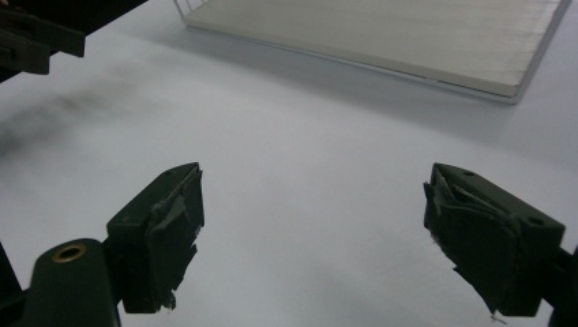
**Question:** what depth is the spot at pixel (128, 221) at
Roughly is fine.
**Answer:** 6 centimetres, roughly.

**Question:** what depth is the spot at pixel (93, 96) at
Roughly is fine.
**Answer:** 34 centimetres, roughly.

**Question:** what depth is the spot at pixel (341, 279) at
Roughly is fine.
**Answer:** 16 centimetres, roughly.

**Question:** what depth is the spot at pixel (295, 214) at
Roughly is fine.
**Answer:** 19 centimetres, roughly.

